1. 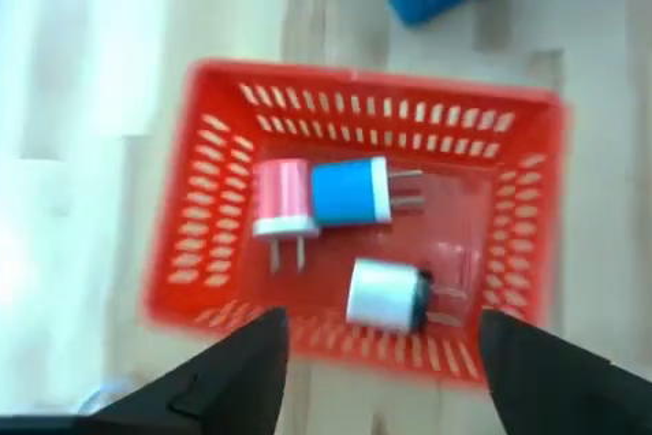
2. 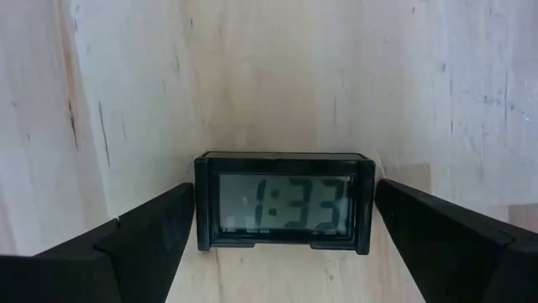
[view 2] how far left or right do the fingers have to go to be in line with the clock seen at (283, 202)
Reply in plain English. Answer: Around 0.5 cm to the left.
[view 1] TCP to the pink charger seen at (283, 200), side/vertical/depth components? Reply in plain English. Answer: You'd move 3.8 cm to the left, 0.7 cm up and 10.1 cm forward.
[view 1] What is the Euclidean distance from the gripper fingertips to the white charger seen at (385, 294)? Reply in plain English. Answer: About 8.2 cm.
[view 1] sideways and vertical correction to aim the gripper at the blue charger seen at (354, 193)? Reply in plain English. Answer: 0.6 cm to the left and 1.1 cm up, then it's aligned.
